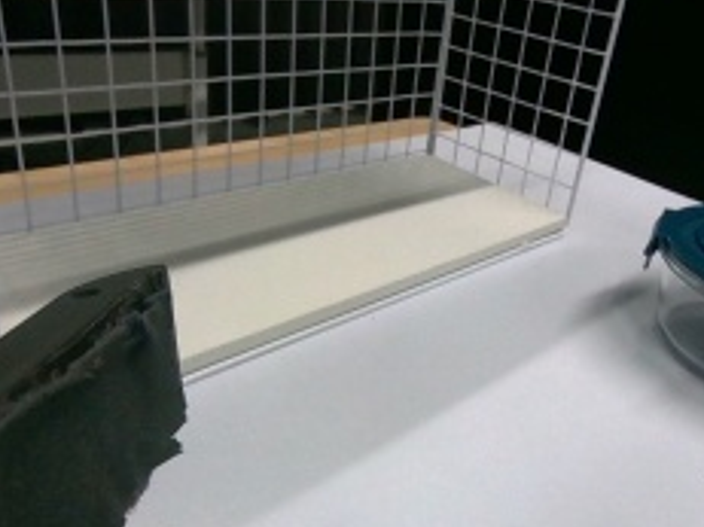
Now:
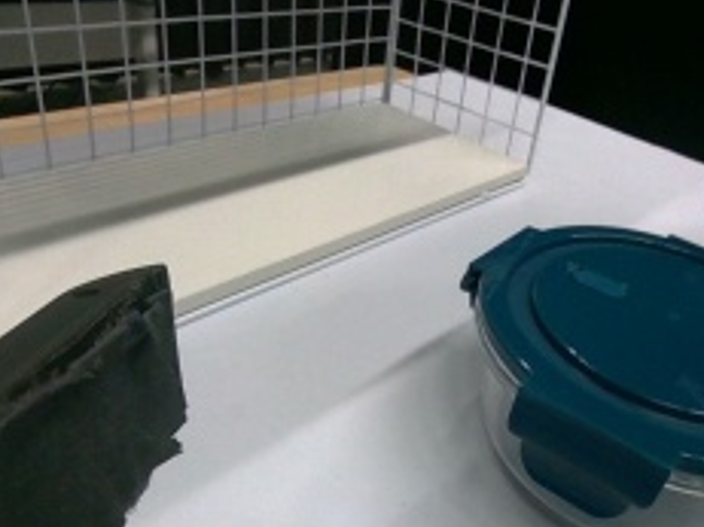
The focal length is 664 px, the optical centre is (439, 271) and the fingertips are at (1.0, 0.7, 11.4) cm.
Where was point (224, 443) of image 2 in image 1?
[279, 475]
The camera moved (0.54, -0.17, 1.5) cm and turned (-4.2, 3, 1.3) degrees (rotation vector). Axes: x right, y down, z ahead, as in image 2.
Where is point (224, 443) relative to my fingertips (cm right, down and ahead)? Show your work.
Same point in image 1: (279, 475)
Lens distortion: small
Without the rotation = (279, 475) rotated by (4.2, -3, -1.3) degrees = (249, 429)
Parallax in x = 249 - 224 = 25 px
Pixels from centre = 249 - 439 = -190 px
Depth = (focal length * move right - pixels from centre * move ahead) / parallax = (664 * 0.54 - (-190) * 1.5) / 25 = (358.56 - (-285)) / 25 = 643.56 / 25 = 25.7 cm
Right of the camera = (x - centre x) * depth / focal length = (224 - 439) * 25.7 / 664 = -8.3 cm
Down from the camera = (y - centre y) * depth / focal length = (443 - 271) * 25.7 / 664 = 6.7 cm
Offset = (right, down, depth) - fingertips = (-8.3, 6.7, 25.7) - (1.0, 0.7, 11.4) = (-9.3, 6.0, 14.3) cm
Would closing now pinch that exact spot? no
